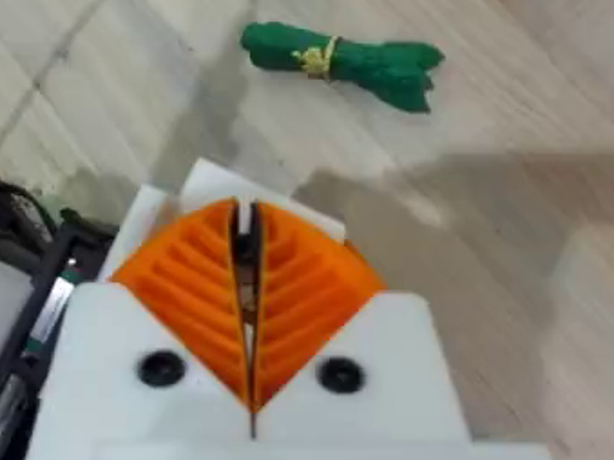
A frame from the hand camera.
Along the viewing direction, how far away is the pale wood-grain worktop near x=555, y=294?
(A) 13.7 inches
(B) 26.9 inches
(A) 13.7 inches
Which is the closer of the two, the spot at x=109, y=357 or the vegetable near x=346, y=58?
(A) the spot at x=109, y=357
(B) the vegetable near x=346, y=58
(A) the spot at x=109, y=357
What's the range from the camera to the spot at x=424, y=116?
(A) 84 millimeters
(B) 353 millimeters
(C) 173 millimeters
(B) 353 millimeters
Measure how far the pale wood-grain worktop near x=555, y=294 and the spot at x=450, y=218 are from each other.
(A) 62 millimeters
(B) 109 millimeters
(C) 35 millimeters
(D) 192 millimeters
(A) 62 millimeters
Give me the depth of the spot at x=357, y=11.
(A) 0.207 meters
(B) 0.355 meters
(B) 0.355 meters
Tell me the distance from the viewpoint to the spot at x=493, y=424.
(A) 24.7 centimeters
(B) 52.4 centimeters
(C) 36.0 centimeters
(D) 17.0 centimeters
(C) 36.0 centimeters
